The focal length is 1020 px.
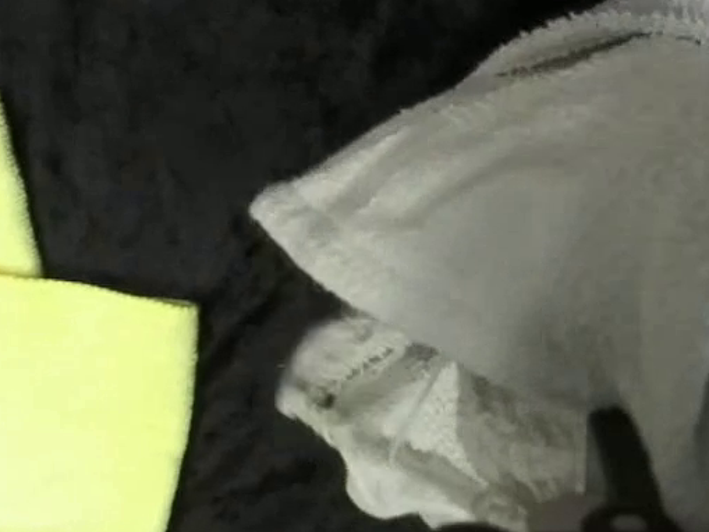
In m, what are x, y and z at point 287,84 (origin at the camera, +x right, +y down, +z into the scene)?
(-0.021, -0.059, 0.346)

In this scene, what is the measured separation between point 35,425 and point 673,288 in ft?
0.935

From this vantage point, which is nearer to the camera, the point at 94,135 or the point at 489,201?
the point at 489,201

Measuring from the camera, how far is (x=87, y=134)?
0.355 meters

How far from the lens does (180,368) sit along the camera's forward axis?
1.216 feet

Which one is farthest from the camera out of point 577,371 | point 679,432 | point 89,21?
point 89,21

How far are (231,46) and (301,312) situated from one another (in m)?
0.094

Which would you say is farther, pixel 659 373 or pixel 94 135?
pixel 94 135

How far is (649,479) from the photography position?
13.7cm

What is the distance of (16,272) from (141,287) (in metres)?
0.040

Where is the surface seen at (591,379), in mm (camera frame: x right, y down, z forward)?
(38, 18, 160)

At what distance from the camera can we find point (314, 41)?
0.340 m

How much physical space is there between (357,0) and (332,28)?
12 mm

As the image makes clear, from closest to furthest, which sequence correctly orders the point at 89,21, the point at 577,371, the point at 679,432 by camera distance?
1. the point at 679,432
2. the point at 577,371
3. the point at 89,21

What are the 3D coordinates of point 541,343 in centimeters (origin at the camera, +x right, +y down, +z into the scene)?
(3.1, 1.3, 16.9)

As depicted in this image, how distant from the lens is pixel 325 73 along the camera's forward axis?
0.343 meters

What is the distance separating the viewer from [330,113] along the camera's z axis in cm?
34.8

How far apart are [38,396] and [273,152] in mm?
120

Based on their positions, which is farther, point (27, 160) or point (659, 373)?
point (27, 160)

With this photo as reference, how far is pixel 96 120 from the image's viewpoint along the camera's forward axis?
1.158 ft

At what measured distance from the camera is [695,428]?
0.442 ft

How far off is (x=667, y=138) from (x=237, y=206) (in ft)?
0.724

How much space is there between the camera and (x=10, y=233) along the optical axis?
359 mm
